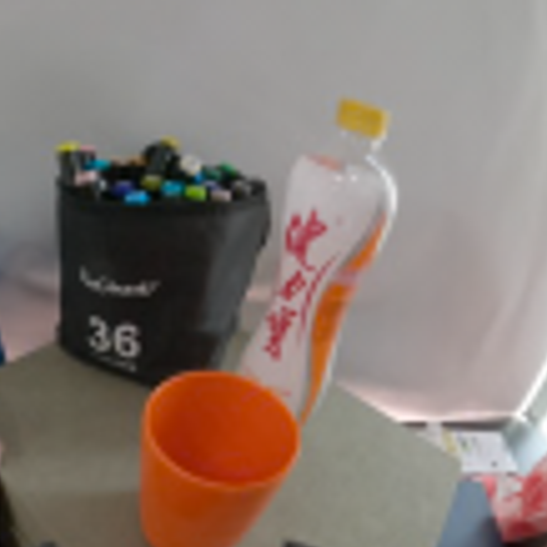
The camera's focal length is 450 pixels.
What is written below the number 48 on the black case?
The number on the black case is 36, not 48, and the small text below it is too blurry to read.
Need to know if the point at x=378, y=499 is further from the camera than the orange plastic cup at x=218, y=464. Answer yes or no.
Yes.
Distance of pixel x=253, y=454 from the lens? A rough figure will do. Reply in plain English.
Along the camera's viewing axis, pixel x=253, y=454 is 23 centimetres out.
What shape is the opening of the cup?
Round
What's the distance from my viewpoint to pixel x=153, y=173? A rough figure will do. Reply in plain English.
From the viewpoint of this photo, pixel x=153, y=173 is 33 centimetres away.
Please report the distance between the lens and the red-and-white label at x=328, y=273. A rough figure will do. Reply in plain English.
In this image, the depth of the red-and-white label at x=328, y=273 is roughly 26 centimetres.
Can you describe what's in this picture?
An orange cup, a clear bottle with a yellow cap and a black case full of colorful markers stand on a grey surface in front of a pale backdrop.
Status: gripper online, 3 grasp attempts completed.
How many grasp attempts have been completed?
3 grasp attempts
